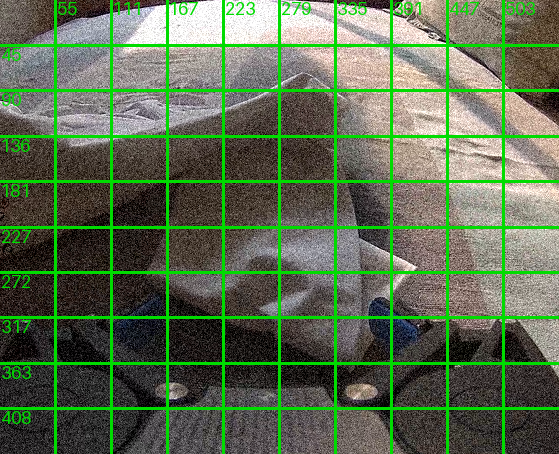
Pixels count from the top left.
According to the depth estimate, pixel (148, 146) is 8 inches from the camera.
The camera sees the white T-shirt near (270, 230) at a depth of 8 inches.
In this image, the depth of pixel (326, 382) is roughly 6 inches.
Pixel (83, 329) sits 3 inches from the camera.
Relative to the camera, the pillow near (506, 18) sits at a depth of 19 inches.
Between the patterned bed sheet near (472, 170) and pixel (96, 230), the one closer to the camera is pixel (96, 230).
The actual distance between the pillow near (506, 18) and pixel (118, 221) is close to 33 inches.
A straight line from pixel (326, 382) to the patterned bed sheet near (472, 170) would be 11 inches long.
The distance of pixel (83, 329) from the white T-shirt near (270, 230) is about 6 inches.
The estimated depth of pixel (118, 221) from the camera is 9 inches.
